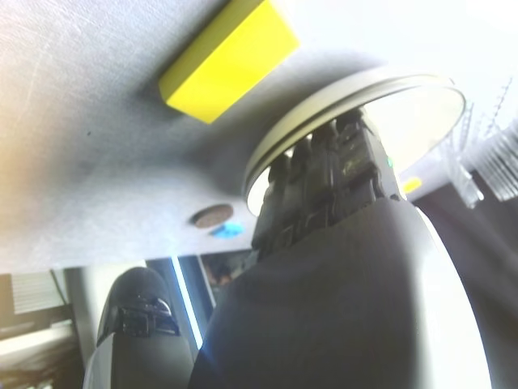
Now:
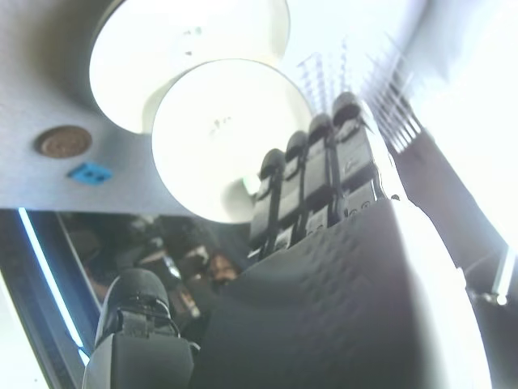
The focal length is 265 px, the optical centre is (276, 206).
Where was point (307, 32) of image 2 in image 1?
[464, 89]
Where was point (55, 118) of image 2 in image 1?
[208, 202]
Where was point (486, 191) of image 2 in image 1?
out of view
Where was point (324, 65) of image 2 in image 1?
[474, 111]
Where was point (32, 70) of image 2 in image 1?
[197, 177]
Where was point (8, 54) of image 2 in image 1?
[181, 172]
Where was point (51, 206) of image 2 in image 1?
[194, 252]
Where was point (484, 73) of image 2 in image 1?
out of view
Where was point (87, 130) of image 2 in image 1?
[230, 206]
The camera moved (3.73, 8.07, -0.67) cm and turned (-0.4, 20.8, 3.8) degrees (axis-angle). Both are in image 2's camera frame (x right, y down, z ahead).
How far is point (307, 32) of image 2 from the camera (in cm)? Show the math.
In image 1: (464, 89)
Lens distortion: small
Without the rotation = (464, 89) rotated by (0.4, -20.8, -3.8) degrees = (339, 98)
Shift in y = 98 - 32 = 66 px
Pixels from centre = 98 - 206 = -108 px
Depth = (focal length · move down - pixels from centre · move ahead) / shift = (265 · 8.07 - (-108) · (-0.67)) / 66 = (2138.55 - 72.36) / 66 = 2066.19 / 66 = 31.3 cm
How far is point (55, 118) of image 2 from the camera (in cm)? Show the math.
In image 1: (208, 202)
Lens distortion: small
Without the rotation = (208, 202) rotated by (0.4, -20.8, -3.8) degrees = (89, 208)
Shift in y = 208 - 118 = 90 px
Pixels from centre = 208 - 206 = 2 px
Depth = (focal length · move down - pixels from centre · move ahead) / shift = (265 · 8.07 - 2 · (-0.67)) / 90 = (2138.55 - (-1.34)) / 90 = 2139.89 / 90 = 23.8 cm
